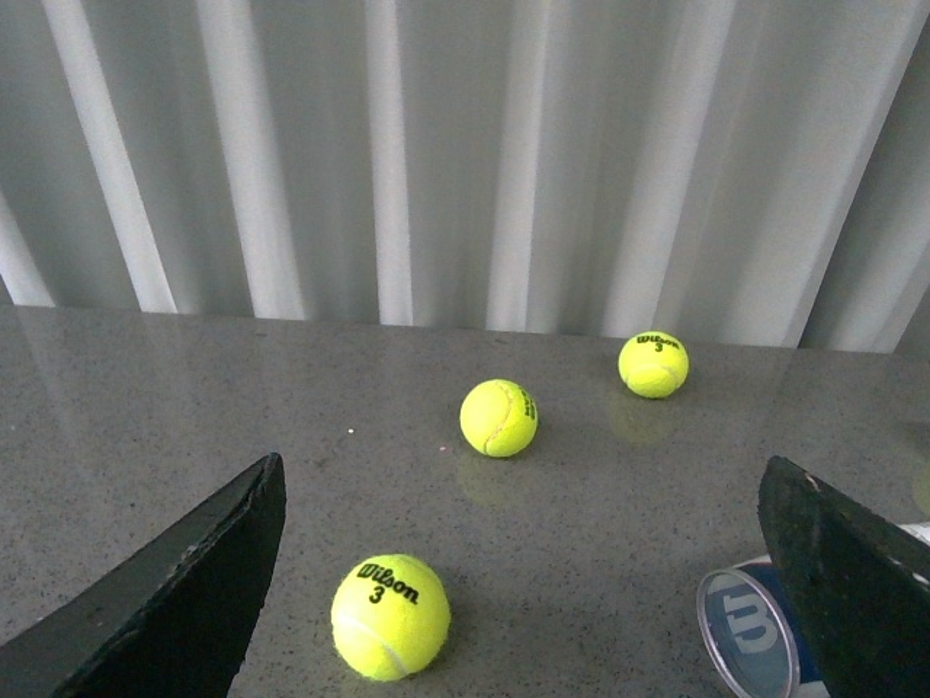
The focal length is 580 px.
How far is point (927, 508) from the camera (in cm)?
48.6
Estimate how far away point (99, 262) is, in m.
0.707
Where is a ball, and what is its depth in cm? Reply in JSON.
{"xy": [393, 617], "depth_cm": 30.8}
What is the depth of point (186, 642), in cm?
7.1
